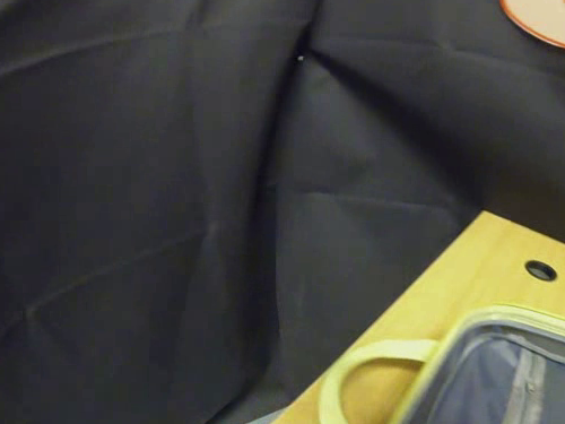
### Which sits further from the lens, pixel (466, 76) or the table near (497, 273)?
pixel (466, 76)

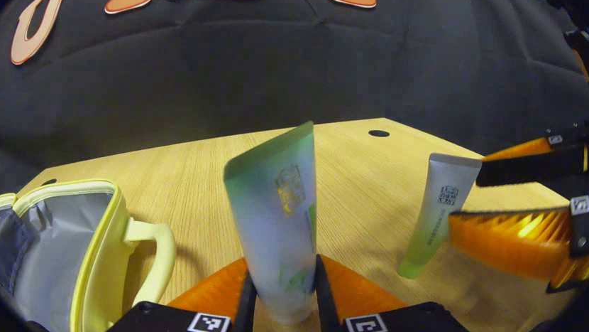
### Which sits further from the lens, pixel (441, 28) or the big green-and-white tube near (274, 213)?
pixel (441, 28)

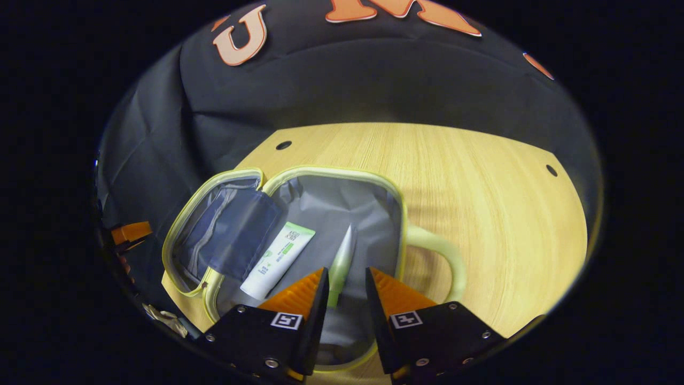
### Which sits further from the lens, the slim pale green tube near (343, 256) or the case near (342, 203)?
case

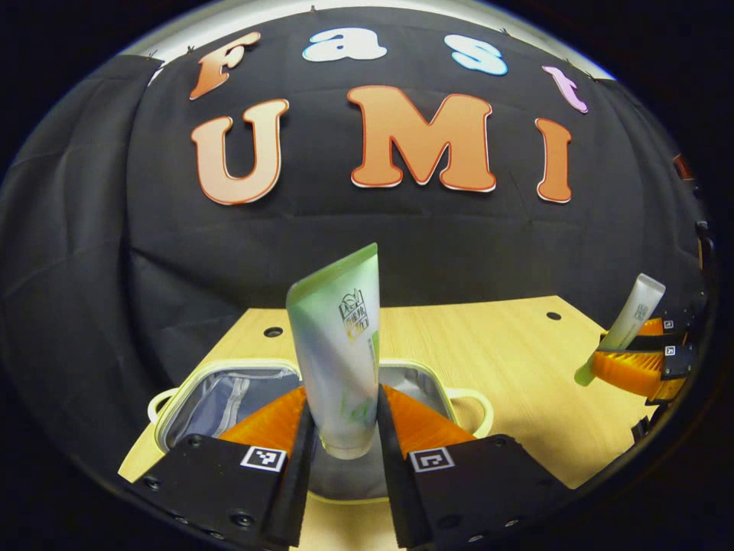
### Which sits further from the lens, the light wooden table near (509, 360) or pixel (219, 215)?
pixel (219, 215)

